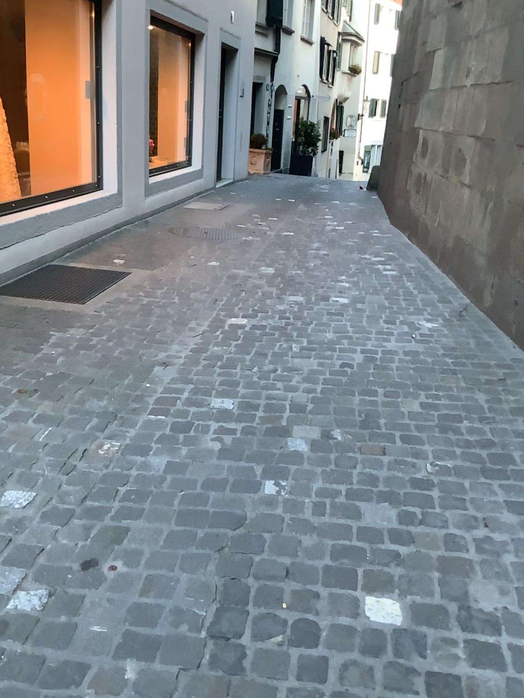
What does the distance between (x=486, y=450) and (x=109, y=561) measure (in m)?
1.43

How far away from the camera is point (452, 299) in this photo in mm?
4777

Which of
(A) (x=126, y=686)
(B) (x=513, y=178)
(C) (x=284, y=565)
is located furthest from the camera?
(B) (x=513, y=178)

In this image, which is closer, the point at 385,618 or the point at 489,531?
the point at 385,618

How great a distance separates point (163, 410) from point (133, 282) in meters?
2.12

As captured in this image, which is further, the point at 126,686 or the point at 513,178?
the point at 513,178

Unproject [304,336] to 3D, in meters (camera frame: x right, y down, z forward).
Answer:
(0.23, -0.07, 3.91)

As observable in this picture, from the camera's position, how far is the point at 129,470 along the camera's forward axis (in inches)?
98.5

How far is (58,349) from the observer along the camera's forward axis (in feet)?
11.6

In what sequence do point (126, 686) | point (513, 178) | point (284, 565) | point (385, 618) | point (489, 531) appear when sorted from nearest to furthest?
point (126, 686)
point (385, 618)
point (284, 565)
point (489, 531)
point (513, 178)

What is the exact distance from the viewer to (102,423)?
2824mm

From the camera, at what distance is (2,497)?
2.27m

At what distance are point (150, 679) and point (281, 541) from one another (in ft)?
2.02

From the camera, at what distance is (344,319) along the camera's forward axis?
4225mm

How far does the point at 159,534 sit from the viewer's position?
2.14 meters

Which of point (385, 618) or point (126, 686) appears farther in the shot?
point (385, 618)

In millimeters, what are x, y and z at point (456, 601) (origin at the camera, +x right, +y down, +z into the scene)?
(496, 647, 1868)

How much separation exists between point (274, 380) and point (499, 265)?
175cm

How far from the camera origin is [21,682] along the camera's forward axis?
1595 millimetres

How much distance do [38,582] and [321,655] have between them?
77cm

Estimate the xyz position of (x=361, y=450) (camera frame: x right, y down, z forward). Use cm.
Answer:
(37, 37, 265)

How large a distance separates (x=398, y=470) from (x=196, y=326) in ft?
6.01

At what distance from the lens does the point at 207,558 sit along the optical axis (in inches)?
79.8
